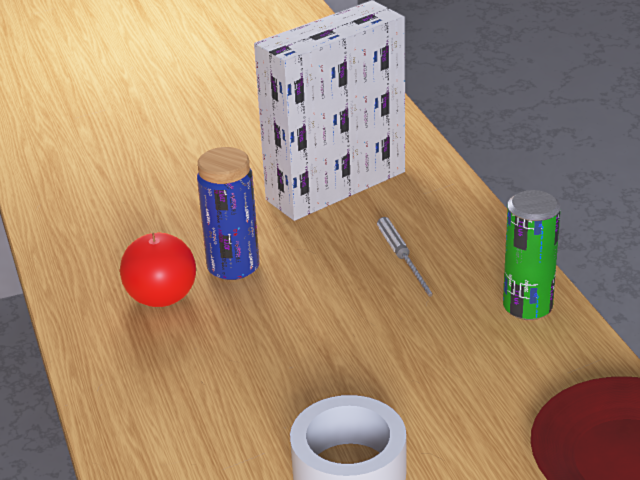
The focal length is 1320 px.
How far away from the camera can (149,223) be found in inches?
61.67

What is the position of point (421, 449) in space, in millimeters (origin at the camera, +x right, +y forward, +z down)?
(95, 1235, 197)

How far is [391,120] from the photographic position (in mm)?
1581

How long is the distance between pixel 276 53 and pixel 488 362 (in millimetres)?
413

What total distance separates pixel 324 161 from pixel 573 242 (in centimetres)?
129.0

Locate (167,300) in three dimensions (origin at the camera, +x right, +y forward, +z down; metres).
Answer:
(-0.162, 1.402, 0.064)

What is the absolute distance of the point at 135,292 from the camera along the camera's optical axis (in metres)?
1.40

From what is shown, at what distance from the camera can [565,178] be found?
9.588ft

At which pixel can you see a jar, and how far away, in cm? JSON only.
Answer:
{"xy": [228, 213], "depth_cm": 140.8}

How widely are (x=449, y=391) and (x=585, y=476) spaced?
169mm

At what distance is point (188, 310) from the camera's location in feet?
4.67

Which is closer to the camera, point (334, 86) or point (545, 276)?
point (545, 276)

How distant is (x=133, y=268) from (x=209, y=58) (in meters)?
0.60

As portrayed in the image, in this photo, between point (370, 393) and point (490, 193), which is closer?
point (370, 393)

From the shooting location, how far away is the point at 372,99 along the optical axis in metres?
1.55

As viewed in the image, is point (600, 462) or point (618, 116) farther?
point (618, 116)

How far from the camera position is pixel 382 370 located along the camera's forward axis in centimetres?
133.0

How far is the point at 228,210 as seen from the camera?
1406 millimetres
